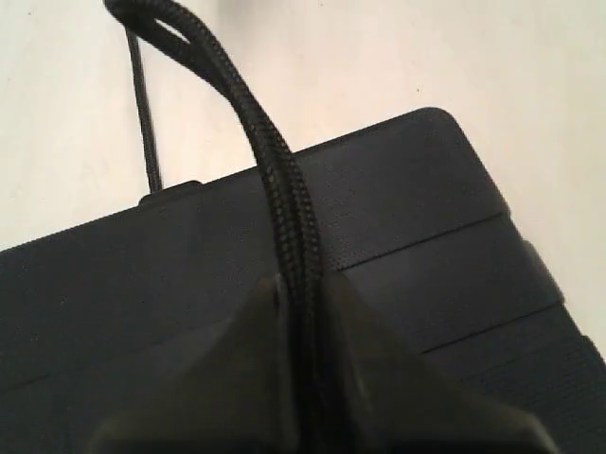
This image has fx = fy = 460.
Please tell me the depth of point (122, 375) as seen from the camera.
17.2 centimetres.
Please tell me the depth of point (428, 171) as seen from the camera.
19.5 centimetres.
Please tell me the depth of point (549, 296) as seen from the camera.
16.7 centimetres.
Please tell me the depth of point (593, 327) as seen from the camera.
22.1 centimetres.
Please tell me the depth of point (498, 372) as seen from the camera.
15.9 centimetres.
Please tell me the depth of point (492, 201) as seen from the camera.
18.6 centimetres.
